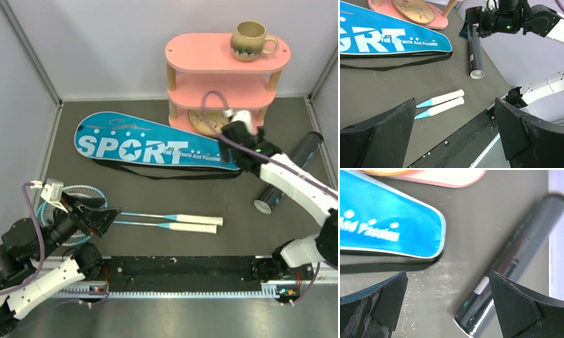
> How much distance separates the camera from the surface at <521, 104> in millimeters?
The camera is 557 millimetres from the surface at <521, 104>.
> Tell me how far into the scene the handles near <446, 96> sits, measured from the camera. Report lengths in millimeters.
Estimated at 505 millimetres.
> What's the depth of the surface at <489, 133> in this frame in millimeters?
I'd say 560 millimetres.
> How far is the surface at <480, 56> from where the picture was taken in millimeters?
The surface at <480, 56> sits about 717 millimetres away.
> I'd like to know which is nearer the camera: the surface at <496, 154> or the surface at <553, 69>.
The nearer one is the surface at <496, 154>.
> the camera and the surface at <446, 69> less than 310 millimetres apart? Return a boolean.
false
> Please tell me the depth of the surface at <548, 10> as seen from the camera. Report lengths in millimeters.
Its depth is about 342 millimetres.
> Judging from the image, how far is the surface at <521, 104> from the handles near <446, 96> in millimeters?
approx 308 millimetres
